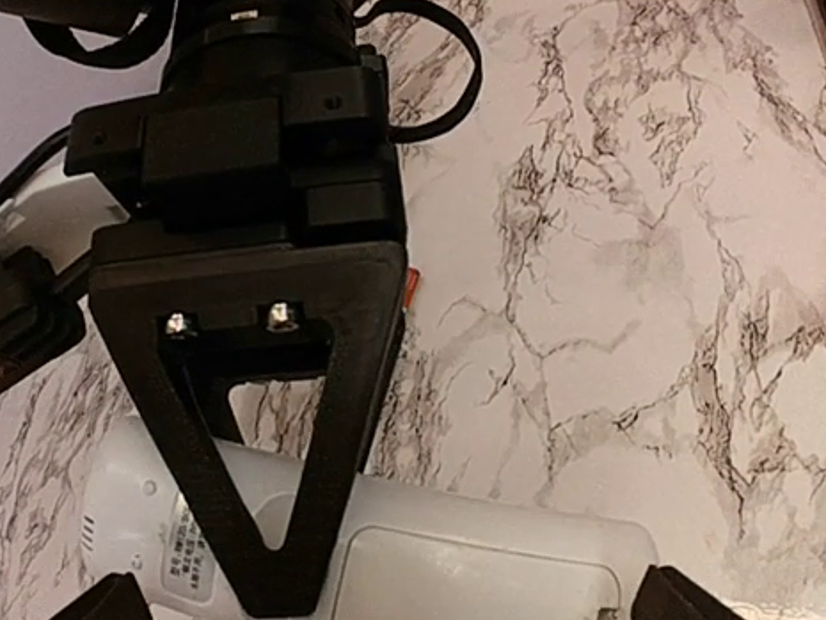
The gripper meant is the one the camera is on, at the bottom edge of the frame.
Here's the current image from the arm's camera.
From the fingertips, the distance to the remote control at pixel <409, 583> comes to 2.6 centimetres.
